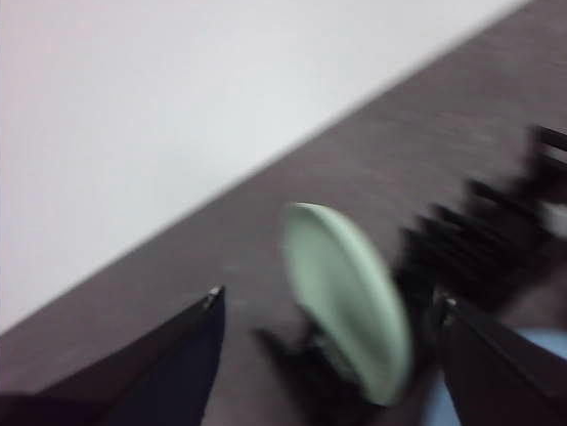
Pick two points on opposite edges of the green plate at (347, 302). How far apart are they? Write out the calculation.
Actual span ~ 19.2 cm
Edges: (307, 203), (392, 404)
Span in the image = sqrt((392 - 307)**2 + (404 - 203)**2) = 218 px
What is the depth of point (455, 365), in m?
0.113
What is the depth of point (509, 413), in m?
0.088
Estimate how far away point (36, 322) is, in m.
0.734
